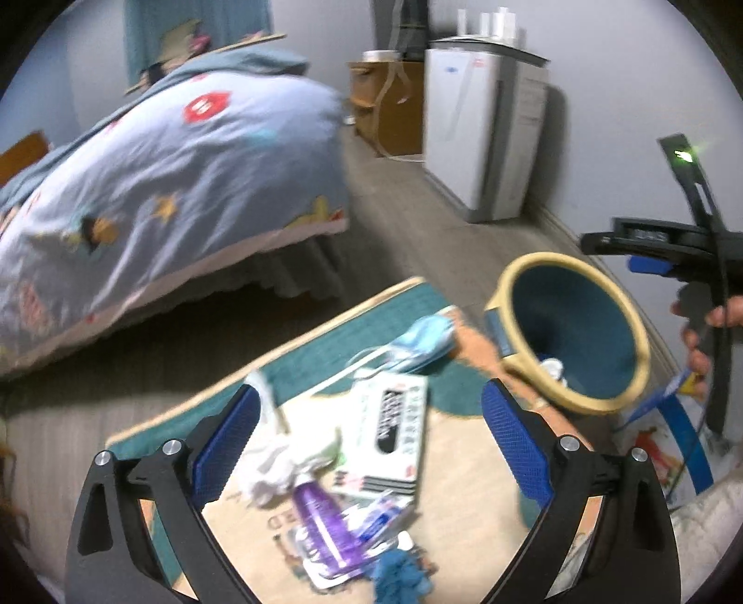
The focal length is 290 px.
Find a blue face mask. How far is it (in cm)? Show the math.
Location: (429, 338)
Opposite edges: (401, 335), (420, 369)
Apparent size = sqrt((420 - 401)^2 + (369 - 335)^2) = 39 px
Physical size: about 4.1 cm
Distance = focal length * physical size / apparent size = 290 * 4.1 / 39 = 30.5 cm
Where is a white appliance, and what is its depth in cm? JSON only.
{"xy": [486, 91], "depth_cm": 55.0}
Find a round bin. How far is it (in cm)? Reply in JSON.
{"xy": [556, 307], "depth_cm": 43.2}
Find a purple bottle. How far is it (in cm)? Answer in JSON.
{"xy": [339, 550], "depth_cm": 16.4}
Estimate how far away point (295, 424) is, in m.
0.27
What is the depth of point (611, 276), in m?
0.62
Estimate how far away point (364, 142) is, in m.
1.45
